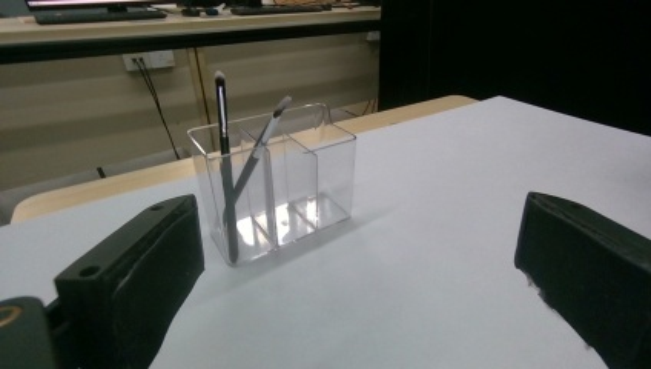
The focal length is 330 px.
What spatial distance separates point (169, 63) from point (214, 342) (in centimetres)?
133.1

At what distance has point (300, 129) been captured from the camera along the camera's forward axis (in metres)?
0.31

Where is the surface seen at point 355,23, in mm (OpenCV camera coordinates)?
(111, -615, 1272)

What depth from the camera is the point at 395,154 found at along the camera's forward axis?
0.45 meters

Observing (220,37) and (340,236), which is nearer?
(340,236)

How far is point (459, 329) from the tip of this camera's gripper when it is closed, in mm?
166

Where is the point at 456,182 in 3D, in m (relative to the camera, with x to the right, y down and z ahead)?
(0.154, -0.003, 0.392)

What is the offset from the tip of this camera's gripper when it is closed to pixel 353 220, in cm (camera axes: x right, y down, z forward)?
(1.8, 2.8, 21.6)

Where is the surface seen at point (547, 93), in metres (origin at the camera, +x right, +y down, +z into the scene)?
(0.734, -0.304, 1.098)

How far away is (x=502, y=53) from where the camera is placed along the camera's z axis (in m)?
1.19

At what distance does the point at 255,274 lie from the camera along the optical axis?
0.27 meters

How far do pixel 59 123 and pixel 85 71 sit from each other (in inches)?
8.28

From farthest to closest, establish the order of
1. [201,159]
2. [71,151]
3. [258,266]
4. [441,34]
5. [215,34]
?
1. [441,34]
2. [71,151]
3. [215,34]
4. [258,266]
5. [201,159]

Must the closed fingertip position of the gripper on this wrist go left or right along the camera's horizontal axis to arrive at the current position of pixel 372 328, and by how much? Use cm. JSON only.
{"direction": "right", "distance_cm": 2.2}

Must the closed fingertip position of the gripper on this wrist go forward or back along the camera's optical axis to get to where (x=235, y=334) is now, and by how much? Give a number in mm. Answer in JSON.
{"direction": "forward", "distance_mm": 109}

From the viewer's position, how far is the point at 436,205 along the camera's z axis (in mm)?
351

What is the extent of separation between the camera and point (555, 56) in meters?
1.04

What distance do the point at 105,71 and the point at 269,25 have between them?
62.1 centimetres

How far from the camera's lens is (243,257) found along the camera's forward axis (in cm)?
27.6

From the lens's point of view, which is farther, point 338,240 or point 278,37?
point 278,37

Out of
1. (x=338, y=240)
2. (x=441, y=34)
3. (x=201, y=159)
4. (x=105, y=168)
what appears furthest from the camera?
(x=105, y=168)

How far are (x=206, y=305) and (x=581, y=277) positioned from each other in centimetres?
23.3

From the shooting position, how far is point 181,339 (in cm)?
21.9

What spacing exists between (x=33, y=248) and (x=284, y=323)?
0.24 metres

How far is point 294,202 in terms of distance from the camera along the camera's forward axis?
0.28 meters

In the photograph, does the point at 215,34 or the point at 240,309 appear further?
the point at 215,34

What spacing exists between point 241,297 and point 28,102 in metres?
1.31
